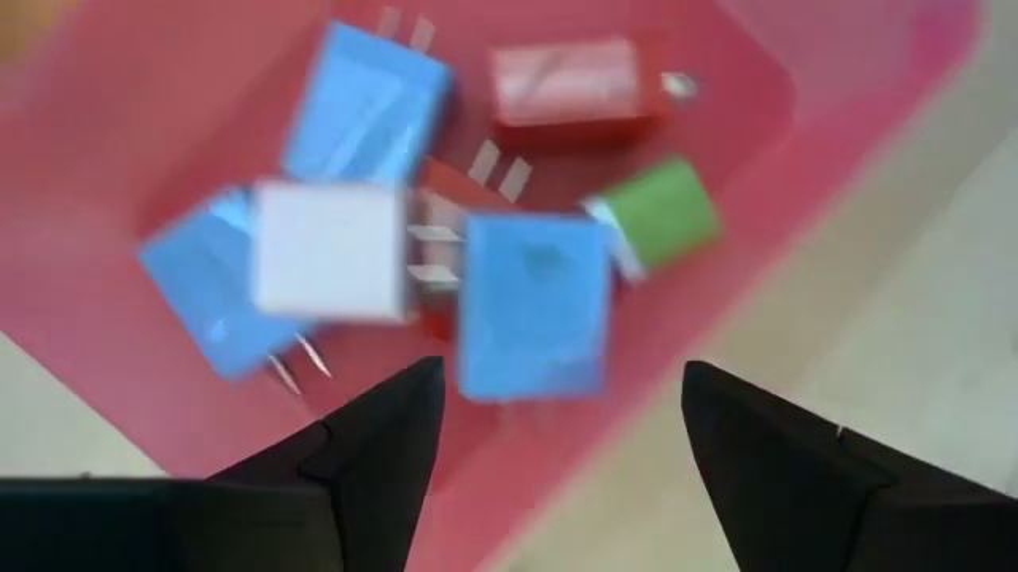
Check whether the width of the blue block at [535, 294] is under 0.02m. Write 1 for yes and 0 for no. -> 0
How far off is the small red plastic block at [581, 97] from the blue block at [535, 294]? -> roughly 0.064m
